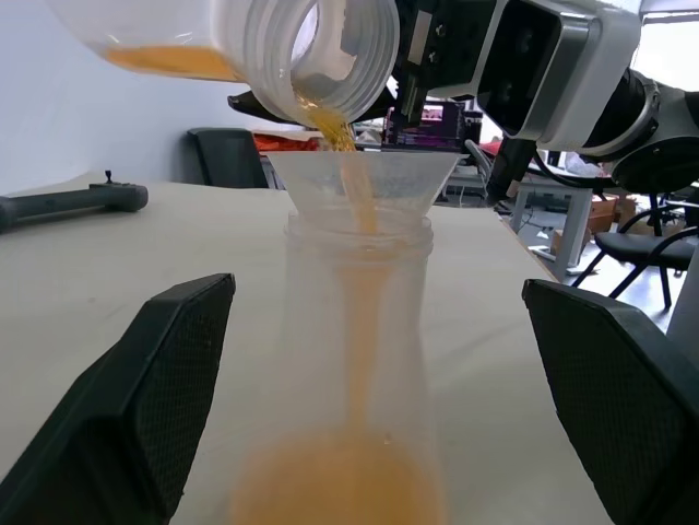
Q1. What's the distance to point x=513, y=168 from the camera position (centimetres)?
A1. 18

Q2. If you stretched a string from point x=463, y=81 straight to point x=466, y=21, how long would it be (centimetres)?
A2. 2

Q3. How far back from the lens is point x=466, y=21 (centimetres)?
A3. 16

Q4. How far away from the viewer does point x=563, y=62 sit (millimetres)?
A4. 139

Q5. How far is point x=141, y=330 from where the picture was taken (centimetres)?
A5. 7

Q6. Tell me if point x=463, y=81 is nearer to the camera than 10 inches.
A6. Yes

